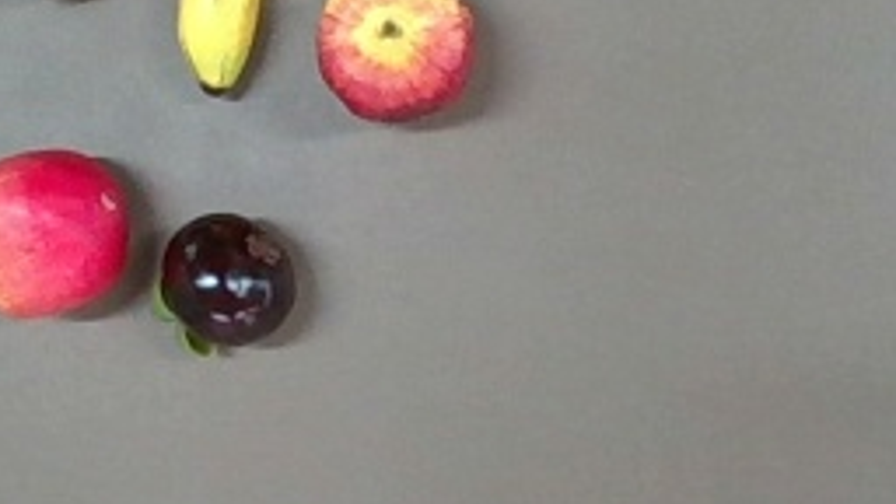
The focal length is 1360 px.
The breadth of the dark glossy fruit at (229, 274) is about 0.06 metres.
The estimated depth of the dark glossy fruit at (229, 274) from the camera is 0.60 metres.
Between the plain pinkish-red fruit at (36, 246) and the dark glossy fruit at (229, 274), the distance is 0.08 metres.
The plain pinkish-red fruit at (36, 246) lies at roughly 0.59 metres from the camera.
